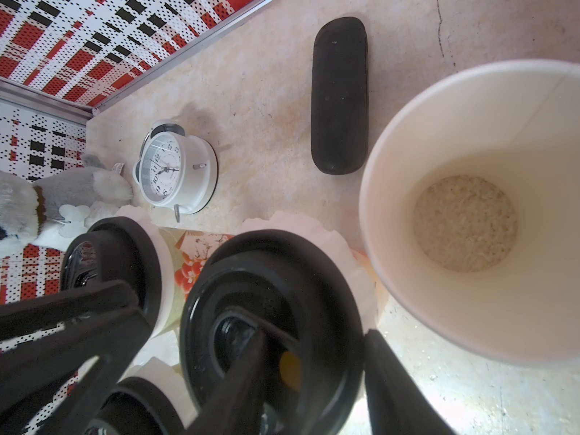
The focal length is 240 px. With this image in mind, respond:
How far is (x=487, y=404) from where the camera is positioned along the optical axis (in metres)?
0.20

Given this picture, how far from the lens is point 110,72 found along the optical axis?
56.1 cm

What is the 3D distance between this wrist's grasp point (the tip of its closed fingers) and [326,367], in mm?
9

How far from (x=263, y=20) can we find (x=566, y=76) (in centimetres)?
39.5

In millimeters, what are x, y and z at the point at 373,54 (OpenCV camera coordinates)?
(98, -175, 271)

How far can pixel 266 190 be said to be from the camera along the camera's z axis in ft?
1.11

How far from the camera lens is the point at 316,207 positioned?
297 millimetres

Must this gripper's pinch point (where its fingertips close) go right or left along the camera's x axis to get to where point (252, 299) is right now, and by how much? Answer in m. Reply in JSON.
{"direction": "left", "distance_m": 0.025}

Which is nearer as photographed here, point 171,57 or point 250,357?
point 250,357

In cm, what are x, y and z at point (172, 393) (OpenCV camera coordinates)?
(-6.9, 9.7, 15.4)

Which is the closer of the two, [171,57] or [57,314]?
[57,314]

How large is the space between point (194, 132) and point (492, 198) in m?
0.42

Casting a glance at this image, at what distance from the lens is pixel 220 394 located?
0.222 feet

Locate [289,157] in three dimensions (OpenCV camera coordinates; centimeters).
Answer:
(0.2, -7.4, 32.2)

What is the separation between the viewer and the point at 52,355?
0.08 metres

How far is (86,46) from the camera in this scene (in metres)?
0.50

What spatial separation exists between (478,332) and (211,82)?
0.46m

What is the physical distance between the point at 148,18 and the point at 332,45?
378mm

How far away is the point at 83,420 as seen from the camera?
3.77 inches

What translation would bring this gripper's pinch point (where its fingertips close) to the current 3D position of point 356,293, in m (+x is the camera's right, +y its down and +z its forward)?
(0.018, -0.020, 0.005)

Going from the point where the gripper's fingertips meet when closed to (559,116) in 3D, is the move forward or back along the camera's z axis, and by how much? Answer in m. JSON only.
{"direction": "back", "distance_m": 0.017}

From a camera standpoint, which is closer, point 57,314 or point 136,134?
point 57,314

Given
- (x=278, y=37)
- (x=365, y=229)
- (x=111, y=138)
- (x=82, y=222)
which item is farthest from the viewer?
(x=111, y=138)

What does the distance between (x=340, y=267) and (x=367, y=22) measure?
0.30 meters

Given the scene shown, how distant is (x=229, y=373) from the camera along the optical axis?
0.245 ft

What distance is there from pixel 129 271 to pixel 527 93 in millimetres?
216

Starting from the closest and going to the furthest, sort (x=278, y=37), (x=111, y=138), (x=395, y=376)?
1. (x=395, y=376)
2. (x=278, y=37)
3. (x=111, y=138)
